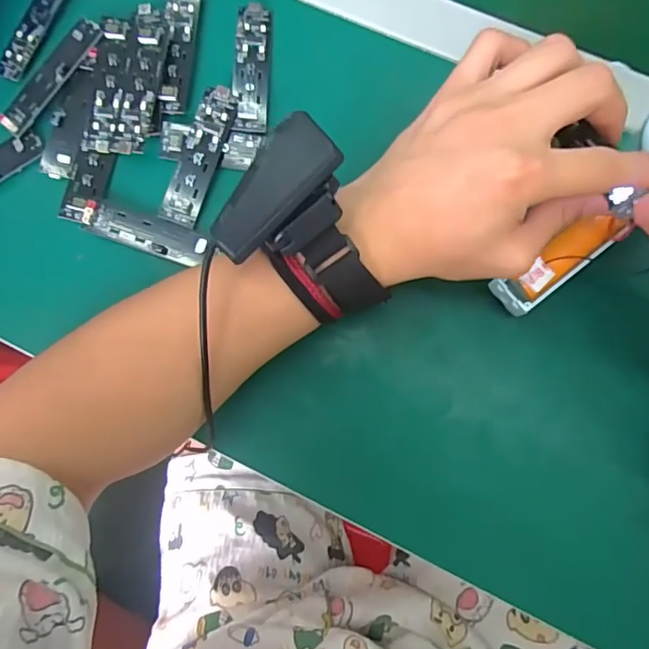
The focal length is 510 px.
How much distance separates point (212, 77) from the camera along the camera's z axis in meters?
0.342

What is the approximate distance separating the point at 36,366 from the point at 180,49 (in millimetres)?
232

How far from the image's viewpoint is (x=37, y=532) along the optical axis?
223mm

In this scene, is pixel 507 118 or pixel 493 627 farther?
pixel 493 627

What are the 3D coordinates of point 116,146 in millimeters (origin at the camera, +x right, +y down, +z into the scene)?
(-139, -119, 340)

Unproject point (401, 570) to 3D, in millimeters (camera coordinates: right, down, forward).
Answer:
(77, 246, 509)

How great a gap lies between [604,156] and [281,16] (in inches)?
9.58

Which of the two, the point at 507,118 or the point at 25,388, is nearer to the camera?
the point at 507,118

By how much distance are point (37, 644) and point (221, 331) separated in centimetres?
14.9

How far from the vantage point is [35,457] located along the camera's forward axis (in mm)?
248

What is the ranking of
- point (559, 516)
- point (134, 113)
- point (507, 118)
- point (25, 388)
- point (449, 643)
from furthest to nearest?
point (449, 643)
point (134, 113)
point (559, 516)
point (25, 388)
point (507, 118)

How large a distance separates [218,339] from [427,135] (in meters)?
0.146

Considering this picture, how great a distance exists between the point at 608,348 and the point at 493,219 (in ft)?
0.448

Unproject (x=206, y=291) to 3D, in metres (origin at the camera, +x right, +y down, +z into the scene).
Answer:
(-0.057, -0.016, 0.249)

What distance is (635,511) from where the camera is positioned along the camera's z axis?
0.976ft

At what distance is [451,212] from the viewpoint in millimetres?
238

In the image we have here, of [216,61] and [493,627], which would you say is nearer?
[216,61]

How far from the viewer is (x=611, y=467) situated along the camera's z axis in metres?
0.300

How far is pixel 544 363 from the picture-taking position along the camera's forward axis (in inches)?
12.27

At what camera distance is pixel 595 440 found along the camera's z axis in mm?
303

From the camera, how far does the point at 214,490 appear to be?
488 millimetres

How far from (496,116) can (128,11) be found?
0.274 metres

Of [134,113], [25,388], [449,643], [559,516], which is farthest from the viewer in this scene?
[449,643]
